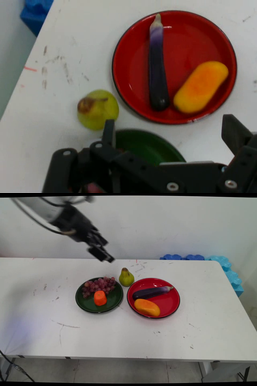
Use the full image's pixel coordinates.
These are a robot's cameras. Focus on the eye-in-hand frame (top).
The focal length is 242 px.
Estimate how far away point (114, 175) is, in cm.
11.6
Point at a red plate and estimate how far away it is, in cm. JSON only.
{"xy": [193, 24], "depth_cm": 51.9}
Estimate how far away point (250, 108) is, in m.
0.472
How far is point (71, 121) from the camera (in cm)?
50.2
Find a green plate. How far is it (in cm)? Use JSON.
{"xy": [148, 147], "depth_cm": 45.0}
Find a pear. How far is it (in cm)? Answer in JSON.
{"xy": [97, 109], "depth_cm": 41.5}
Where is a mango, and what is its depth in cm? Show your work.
Location: (200, 87)
Edge pixels: (181, 111), (219, 62)
Size in the image = √((219 - 181)² + (111 - 62)²) = 62 px
Physical size ≈ 11.8 cm
Distance from the camera = focal length × physical size / size in the image = 242 × 11.8 / 62 = 46.1 cm
